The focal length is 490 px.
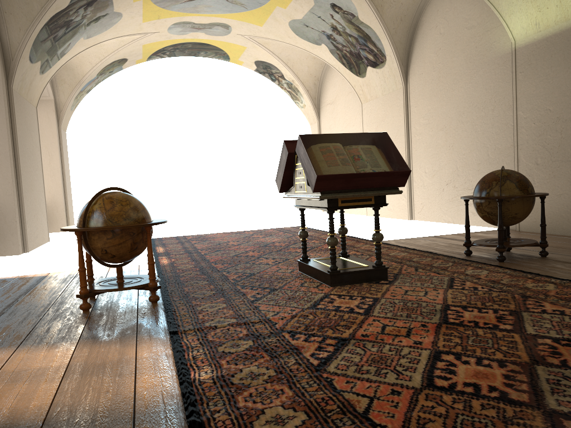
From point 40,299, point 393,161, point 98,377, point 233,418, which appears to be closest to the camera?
point 233,418

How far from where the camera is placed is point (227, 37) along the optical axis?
1983 cm

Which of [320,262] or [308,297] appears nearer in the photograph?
[308,297]

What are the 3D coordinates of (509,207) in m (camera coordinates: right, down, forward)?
(3.36, -0.25, 7.43)

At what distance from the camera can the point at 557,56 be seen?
32.2ft

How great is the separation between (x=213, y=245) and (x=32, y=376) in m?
7.89

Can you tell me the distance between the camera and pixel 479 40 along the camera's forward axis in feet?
39.7

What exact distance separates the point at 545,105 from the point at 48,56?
13.0 m

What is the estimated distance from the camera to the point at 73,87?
19.5m

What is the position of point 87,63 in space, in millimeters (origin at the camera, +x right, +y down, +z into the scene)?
(-7616, -6175, 18994)

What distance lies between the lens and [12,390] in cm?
352

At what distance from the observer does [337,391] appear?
310 cm

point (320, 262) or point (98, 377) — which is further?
point (320, 262)

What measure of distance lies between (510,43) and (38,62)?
12262mm

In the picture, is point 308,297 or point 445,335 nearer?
point 445,335

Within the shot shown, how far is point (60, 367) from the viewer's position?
3.93m

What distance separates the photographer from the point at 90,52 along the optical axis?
1853 centimetres

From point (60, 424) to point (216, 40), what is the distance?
19.5 metres

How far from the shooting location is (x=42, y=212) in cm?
1495

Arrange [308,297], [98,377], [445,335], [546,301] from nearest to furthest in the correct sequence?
1. [98,377]
2. [445,335]
3. [546,301]
4. [308,297]

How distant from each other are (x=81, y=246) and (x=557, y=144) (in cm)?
912

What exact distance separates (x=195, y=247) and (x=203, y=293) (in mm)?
5268

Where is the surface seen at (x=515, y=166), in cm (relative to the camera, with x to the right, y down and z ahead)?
(519, -129, 1114)
